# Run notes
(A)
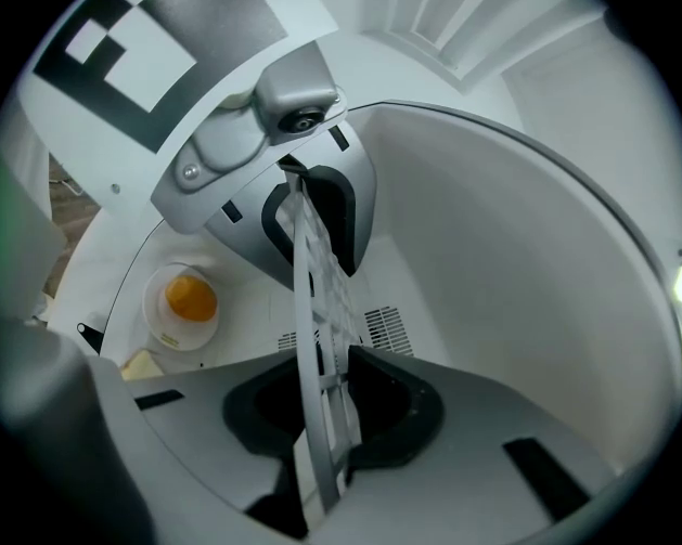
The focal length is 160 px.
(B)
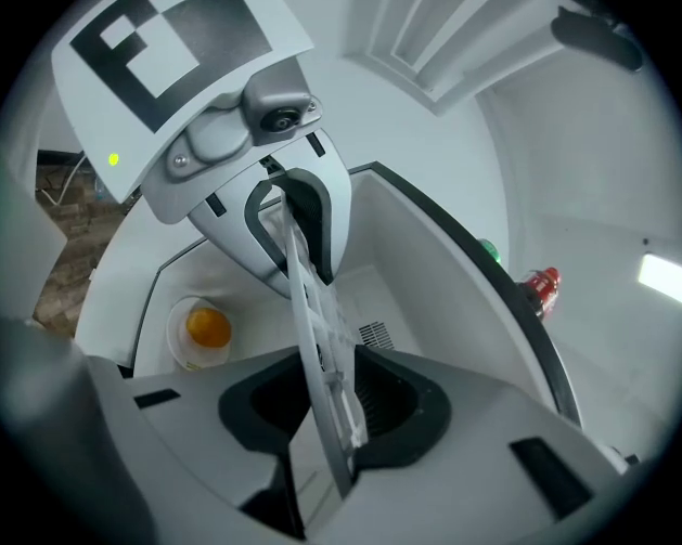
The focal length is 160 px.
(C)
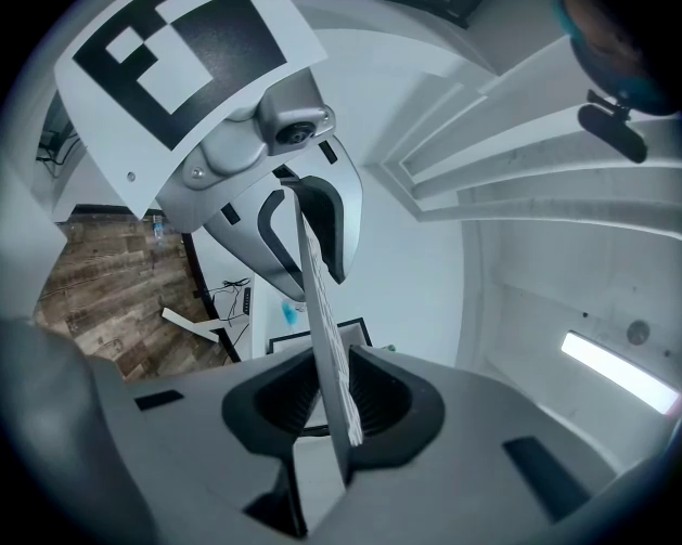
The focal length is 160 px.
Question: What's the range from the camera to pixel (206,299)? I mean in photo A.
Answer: Somewhere near 22.4 cm.

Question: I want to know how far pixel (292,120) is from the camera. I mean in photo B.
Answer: It's roughly 5.4 cm from the lens.

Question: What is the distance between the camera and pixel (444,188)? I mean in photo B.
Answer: I'd say 66.4 cm.

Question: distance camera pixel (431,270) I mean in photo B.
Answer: 15.4 cm.

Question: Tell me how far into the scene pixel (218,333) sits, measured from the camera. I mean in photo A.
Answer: Roughly 28.5 cm from the viewpoint.

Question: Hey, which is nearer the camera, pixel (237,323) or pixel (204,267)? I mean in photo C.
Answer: It's pixel (237,323).

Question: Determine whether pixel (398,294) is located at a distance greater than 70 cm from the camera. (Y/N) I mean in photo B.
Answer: N

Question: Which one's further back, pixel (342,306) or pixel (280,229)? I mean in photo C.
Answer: Pixel (342,306) is the farther one.

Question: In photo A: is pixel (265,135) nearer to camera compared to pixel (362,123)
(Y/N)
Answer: Y

